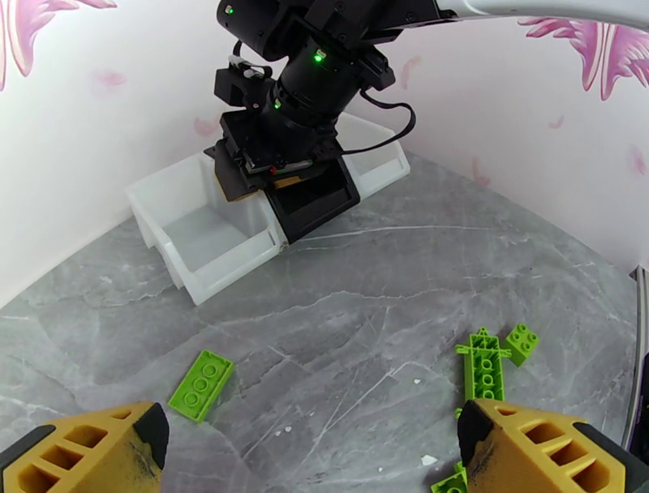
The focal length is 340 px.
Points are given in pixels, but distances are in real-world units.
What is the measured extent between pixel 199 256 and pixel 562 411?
1.452 ft

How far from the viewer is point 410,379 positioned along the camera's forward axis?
28.2cm

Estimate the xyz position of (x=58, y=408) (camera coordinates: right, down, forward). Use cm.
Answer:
(-26.0, 15.2, 23.6)

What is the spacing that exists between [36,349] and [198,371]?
225 mm

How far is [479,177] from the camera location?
0.576 metres

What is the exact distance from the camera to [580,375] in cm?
26.2

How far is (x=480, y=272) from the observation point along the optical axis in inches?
14.83

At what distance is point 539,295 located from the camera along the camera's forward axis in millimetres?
347

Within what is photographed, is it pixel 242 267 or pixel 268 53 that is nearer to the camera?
pixel 268 53

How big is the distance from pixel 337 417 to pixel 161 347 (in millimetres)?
181

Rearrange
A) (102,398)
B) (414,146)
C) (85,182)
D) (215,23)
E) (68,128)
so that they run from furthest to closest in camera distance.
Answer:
1. (414,146)
2. (215,23)
3. (85,182)
4. (68,128)
5. (102,398)

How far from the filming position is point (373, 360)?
29.8 centimetres

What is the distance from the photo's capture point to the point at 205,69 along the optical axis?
17.88 inches

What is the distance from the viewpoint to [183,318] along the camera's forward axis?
328mm

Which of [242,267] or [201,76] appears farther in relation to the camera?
[201,76]

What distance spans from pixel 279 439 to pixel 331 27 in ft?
0.969

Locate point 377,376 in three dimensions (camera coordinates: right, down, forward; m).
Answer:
(0.056, 0.106, 0.285)
